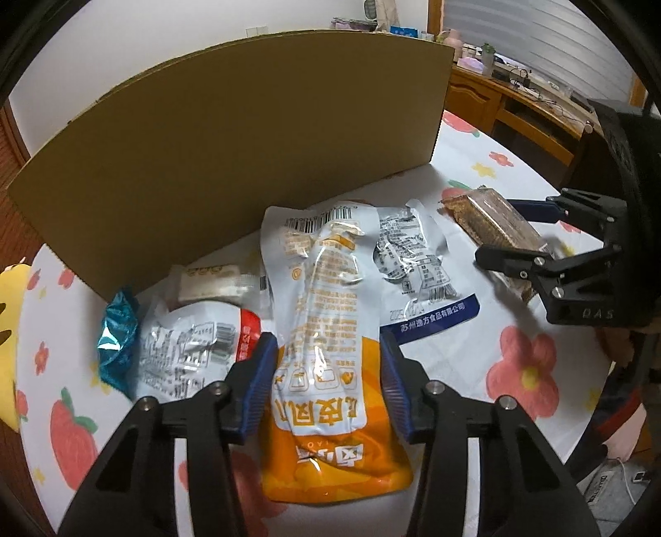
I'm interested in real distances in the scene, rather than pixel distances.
Q: distance between the spot at column 179, row 152 and the spot at column 346, row 233?

97 mm

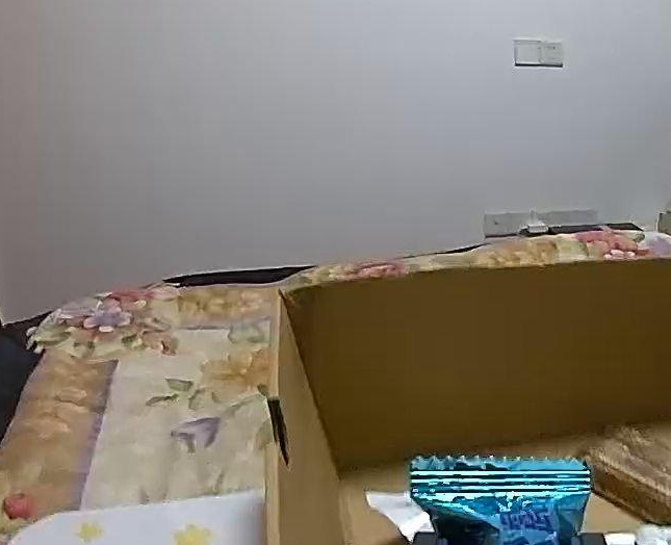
Q: distance between the spot at column 128, row 336 and the spot at column 327, row 533?

974 mm

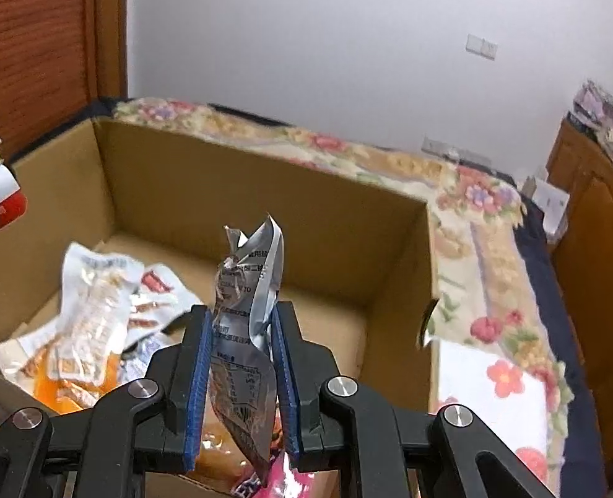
Q: distance between the spot at column 270, row 391 and the spot at column 96, row 49?

1259 mm

